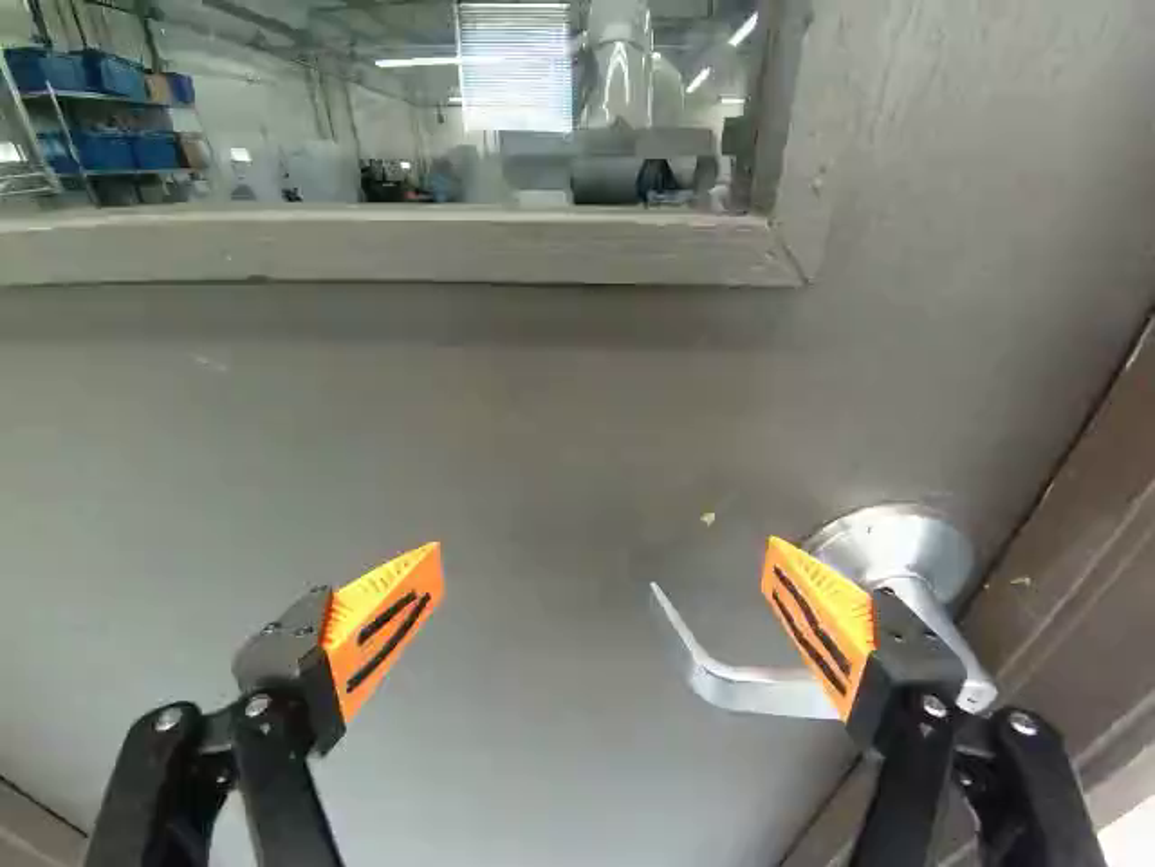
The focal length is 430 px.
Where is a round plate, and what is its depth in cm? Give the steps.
Position in the image: (892, 540)
Edge pixels: (818, 531), (973, 563)
Size in the image = sqrt((973 - 818)**2 + (563 - 531)**2) = 158 px
True size ~ 7.8 cm
Distance from the camera = focal length * true size / size in the image = 430 * 7.8 / 158 = 21.2 cm
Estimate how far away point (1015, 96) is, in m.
0.128
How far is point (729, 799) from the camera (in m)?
0.369
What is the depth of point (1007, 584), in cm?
21.2
